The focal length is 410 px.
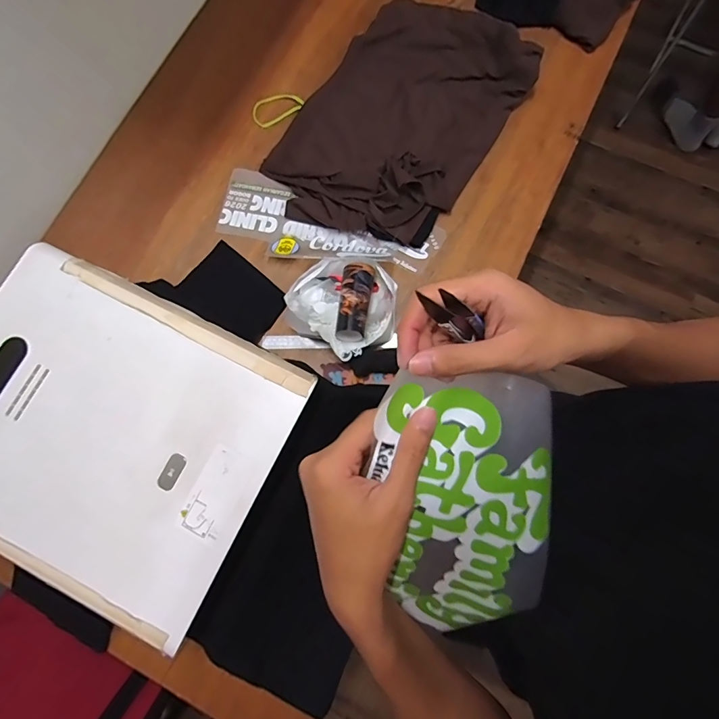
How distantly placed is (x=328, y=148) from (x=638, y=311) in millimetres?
1421

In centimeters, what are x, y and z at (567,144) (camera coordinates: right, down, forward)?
(42.8, -44.2, 84.9)

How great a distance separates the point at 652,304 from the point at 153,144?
174.2cm

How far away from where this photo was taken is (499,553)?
0.944ft

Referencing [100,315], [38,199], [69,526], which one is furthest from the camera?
[38,199]

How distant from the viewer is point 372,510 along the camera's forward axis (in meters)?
0.250

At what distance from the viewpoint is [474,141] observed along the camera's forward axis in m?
0.858

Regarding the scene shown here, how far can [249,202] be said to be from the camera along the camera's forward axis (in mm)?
844

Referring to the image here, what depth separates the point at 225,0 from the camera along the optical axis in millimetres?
1009

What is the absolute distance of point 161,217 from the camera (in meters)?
0.855

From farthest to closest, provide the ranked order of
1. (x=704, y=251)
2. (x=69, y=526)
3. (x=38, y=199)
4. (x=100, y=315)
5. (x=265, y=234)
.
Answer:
1. (x=704, y=251)
2. (x=38, y=199)
3. (x=265, y=234)
4. (x=100, y=315)
5. (x=69, y=526)

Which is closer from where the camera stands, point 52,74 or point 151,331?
point 151,331

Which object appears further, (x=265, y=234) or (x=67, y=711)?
(x=67, y=711)

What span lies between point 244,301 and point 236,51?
25.42 inches

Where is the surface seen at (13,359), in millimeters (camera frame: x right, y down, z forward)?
(-510, 0, 608)

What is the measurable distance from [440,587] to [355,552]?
0.101 m

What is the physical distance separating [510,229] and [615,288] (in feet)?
3.518

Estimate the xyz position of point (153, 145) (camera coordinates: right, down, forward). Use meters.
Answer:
(-0.436, -0.452, 0.871)

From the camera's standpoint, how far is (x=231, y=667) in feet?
2.051

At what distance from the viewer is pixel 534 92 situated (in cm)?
86.7

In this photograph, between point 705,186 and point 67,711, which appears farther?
point 705,186

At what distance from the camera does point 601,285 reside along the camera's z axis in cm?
161.8

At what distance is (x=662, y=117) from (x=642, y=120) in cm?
8.3
